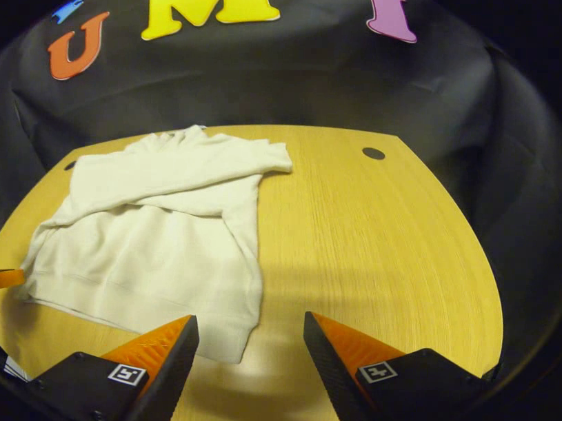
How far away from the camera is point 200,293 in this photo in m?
0.20

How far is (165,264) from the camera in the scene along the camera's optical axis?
0.22 m

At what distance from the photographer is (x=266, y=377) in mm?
146

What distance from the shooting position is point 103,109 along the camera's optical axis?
0.46m

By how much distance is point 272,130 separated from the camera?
0.53m

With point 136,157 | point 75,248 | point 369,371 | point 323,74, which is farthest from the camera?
point 323,74

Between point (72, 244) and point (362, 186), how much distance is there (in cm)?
47.3

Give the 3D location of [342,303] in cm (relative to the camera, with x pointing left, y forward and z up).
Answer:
(-6.8, 21.0, -11.0)

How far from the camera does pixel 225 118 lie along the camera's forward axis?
1.801 ft

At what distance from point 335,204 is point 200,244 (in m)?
0.20

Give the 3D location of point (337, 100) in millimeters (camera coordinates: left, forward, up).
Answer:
(-158, 505, 329)

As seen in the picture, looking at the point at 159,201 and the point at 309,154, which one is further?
the point at 309,154

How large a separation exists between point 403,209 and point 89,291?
18.28 inches

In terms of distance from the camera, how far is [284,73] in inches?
17.79

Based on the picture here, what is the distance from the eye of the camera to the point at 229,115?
0.54 metres

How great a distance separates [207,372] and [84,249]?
23.1cm

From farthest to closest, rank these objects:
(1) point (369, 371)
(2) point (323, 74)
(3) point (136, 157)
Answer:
1. (2) point (323, 74)
2. (3) point (136, 157)
3. (1) point (369, 371)

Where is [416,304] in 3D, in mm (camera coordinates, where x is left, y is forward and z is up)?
(-166, 205, -120)

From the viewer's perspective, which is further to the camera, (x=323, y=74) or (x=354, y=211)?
(x=323, y=74)

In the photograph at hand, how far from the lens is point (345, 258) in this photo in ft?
0.84

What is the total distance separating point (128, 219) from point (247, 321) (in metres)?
0.23

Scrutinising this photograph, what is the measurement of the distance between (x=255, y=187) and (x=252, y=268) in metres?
0.16

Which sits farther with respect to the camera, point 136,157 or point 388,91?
point 388,91
